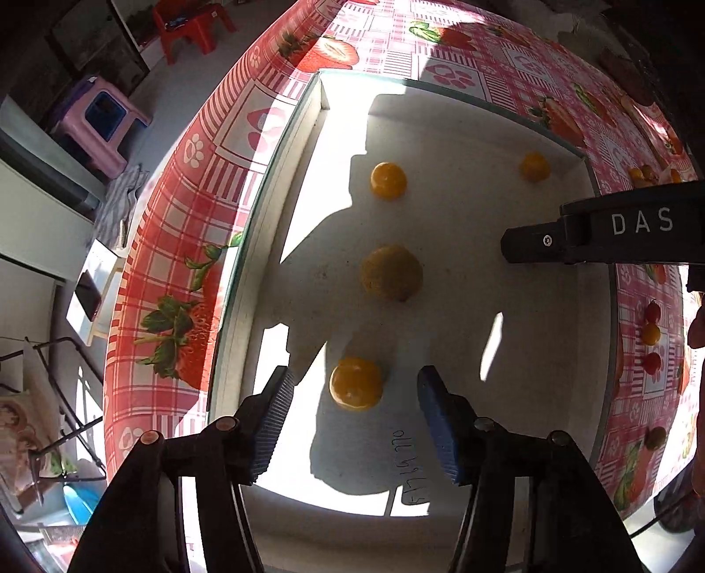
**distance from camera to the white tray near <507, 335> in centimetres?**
It's 13.5 cm away.

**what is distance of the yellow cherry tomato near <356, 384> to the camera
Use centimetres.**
11.2 cm.

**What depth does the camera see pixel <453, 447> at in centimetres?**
6.8 cm or so.

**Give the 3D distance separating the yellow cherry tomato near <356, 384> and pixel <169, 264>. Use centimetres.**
Looks like 10.7 cm.

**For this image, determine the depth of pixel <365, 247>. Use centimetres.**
14.1 cm from the camera.

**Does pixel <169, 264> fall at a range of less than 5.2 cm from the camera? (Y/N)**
N

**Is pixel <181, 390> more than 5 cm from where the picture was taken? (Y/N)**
Y

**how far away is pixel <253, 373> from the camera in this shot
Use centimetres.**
12.8 cm, roughly.

